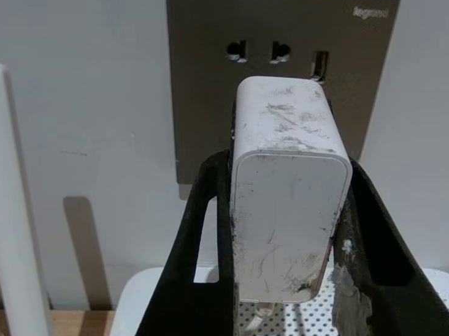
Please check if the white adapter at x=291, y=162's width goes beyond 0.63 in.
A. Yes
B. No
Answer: A
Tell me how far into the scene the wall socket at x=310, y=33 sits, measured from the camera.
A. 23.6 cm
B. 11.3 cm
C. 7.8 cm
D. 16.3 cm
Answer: D
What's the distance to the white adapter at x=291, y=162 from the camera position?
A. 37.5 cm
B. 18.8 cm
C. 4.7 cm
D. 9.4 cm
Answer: D
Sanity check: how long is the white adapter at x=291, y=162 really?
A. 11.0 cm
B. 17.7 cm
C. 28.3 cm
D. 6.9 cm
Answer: D
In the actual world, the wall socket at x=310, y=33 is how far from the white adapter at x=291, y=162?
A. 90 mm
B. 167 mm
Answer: A
